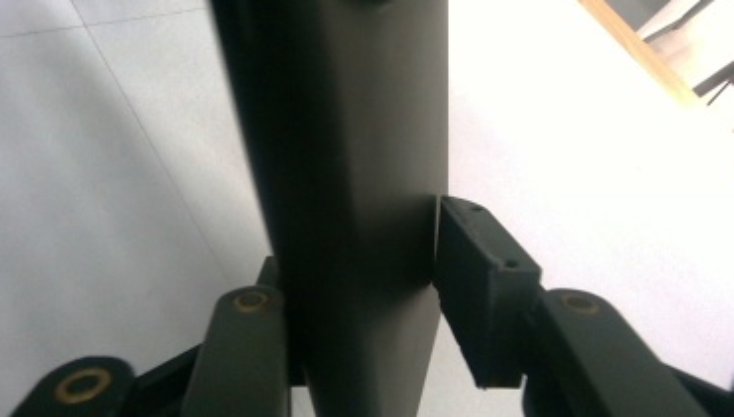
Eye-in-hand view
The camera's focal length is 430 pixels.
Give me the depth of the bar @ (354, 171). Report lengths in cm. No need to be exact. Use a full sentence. From the lens, the bar @ (354, 171) is about 6 centimeters away.
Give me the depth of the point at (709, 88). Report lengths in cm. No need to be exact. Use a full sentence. From the lens, the point at (709, 88) is about 150 centimeters away.
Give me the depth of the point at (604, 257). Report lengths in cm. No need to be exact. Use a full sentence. From the lens, the point at (604, 257) is about 25 centimeters away.
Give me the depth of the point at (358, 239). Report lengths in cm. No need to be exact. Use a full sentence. From the lens, the point at (358, 239) is about 7 centimeters away.
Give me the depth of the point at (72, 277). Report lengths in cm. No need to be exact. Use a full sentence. From the lens, the point at (72, 277) is about 15 centimeters away.
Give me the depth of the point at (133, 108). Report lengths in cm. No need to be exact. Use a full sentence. From the lens, the point at (133, 108) is about 19 centimeters away.
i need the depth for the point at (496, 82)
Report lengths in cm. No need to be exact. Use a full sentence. The camera depth at the point at (496, 82) is 30 centimeters.
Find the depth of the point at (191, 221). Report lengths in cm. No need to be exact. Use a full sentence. The estimated depth of the point at (191, 221) from the camera is 17 centimeters.
